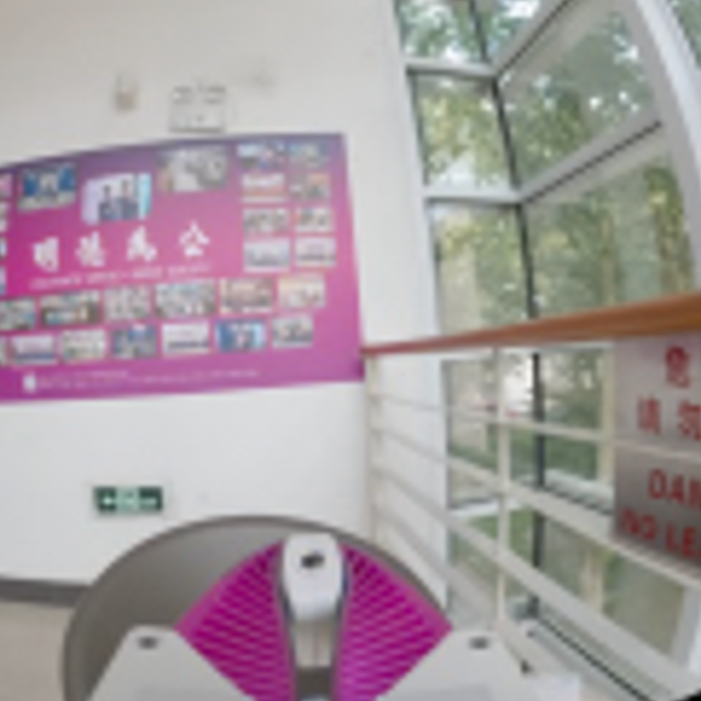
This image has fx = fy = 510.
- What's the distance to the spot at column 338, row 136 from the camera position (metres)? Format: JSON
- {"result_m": 2.35}
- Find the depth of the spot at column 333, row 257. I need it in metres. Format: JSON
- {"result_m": 2.33}
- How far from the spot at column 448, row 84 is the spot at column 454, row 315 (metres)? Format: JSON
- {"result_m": 1.34}
